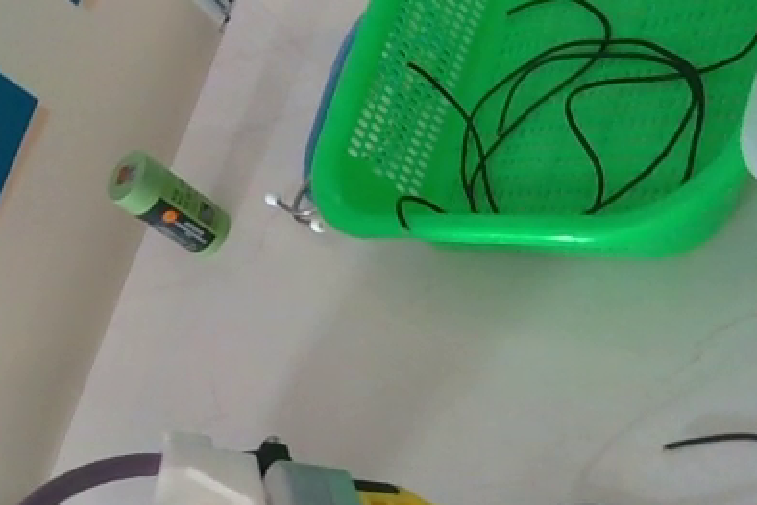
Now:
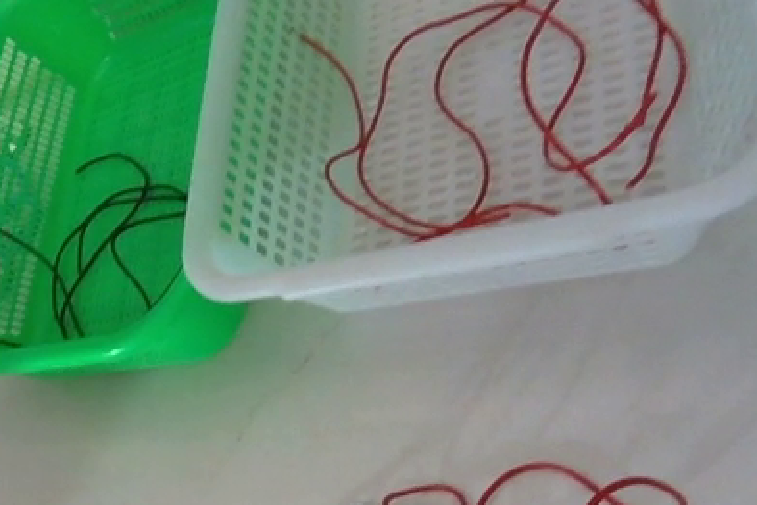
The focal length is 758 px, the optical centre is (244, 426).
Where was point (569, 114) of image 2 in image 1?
out of view
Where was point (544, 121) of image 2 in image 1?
out of view
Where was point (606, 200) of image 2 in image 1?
out of view
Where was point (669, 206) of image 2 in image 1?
out of view
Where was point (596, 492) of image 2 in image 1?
out of view
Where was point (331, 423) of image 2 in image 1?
out of view
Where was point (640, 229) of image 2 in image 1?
out of view
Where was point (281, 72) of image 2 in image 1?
out of view
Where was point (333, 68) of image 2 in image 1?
out of view
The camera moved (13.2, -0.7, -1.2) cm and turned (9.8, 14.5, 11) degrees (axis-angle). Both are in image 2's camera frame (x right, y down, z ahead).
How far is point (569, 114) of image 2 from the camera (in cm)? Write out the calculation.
Match in image 1: out of view, so can't triangulate
Estimated depth ≈ 40.7 cm
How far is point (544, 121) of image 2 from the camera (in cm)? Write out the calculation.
Match in image 1: out of view, so can't triangulate
Estimated depth ≈ 41.3 cm
